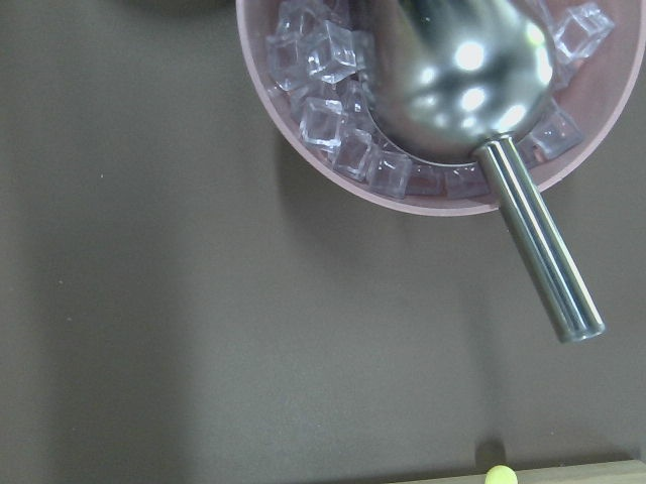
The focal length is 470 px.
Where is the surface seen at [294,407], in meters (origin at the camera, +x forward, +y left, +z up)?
(0.324, 0.021, -0.116)

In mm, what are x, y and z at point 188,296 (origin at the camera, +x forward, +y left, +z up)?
(316, 92, -38)

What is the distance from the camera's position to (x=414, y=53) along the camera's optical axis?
0.752 ft

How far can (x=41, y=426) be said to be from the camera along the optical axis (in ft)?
1.028

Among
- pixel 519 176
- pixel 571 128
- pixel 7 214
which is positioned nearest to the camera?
pixel 519 176

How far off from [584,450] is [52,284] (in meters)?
0.392

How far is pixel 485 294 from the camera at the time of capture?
330 mm

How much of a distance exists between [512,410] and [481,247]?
0.120 meters

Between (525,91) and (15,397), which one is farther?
(15,397)

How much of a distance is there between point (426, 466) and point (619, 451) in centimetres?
14.4

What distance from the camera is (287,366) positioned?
0.323 m

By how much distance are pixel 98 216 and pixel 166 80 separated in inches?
3.98

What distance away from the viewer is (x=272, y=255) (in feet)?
1.046

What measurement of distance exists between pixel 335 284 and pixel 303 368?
0.205 ft

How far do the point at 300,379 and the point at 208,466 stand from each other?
0.285 ft

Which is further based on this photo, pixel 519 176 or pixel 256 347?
pixel 256 347

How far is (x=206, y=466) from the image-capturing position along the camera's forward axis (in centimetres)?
32.2

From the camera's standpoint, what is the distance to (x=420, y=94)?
8.94 inches

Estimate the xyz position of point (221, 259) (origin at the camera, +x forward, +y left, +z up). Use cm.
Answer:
(31.7, 7.0, -1.3)

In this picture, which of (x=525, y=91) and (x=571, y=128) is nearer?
(x=525, y=91)

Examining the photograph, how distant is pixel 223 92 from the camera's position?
312 millimetres

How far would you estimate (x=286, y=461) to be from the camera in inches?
12.80

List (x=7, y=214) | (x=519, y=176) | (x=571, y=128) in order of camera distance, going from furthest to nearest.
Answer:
(x=7, y=214) → (x=571, y=128) → (x=519, y=176)
